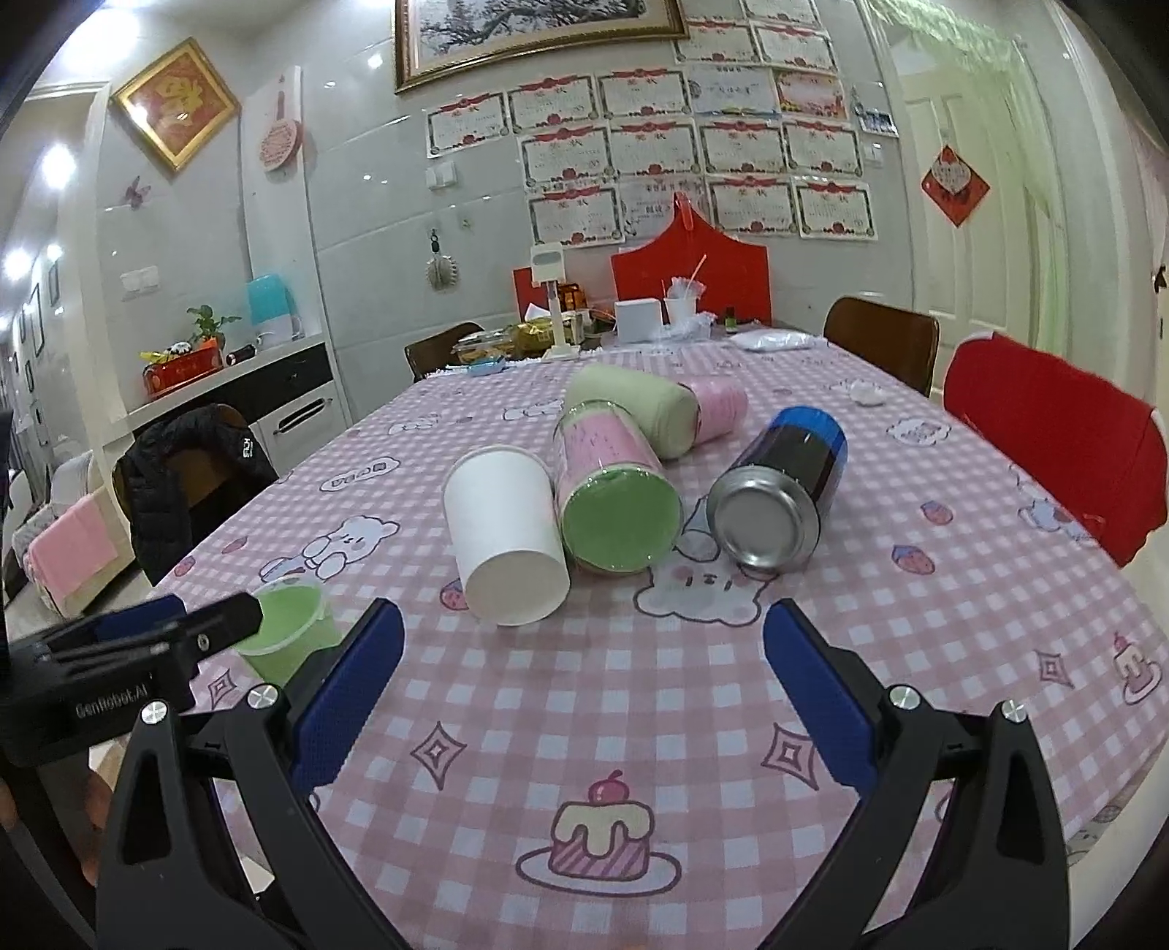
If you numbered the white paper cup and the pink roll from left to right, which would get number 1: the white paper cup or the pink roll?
the white paper cup
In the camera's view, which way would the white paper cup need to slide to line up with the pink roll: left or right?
right
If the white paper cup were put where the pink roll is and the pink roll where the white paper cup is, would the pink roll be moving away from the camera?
no
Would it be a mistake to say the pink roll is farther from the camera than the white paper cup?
no
